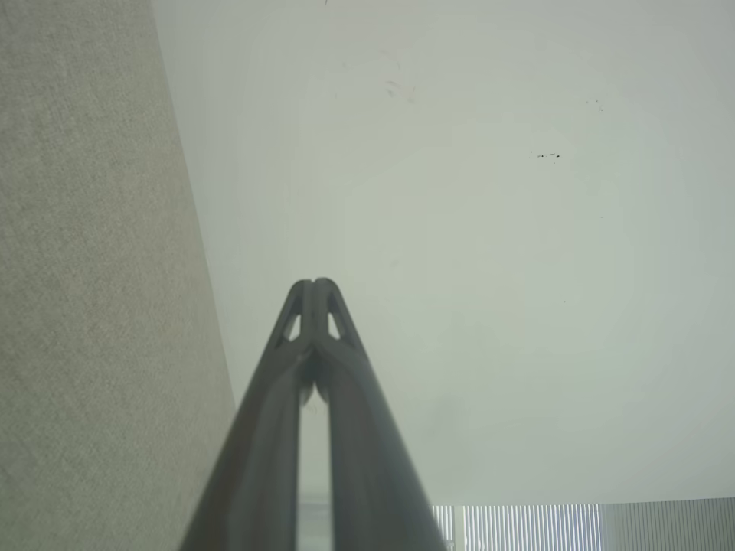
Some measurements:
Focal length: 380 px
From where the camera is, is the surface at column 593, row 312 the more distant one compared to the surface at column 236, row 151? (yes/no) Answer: Yes.
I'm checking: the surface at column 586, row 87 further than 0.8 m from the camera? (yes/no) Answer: No.
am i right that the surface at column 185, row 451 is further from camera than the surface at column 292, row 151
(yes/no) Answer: No.
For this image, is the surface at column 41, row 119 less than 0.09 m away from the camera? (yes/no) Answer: No.
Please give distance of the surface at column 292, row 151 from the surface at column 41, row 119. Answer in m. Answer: 0.413 m.
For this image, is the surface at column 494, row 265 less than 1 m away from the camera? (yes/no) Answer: Yes.
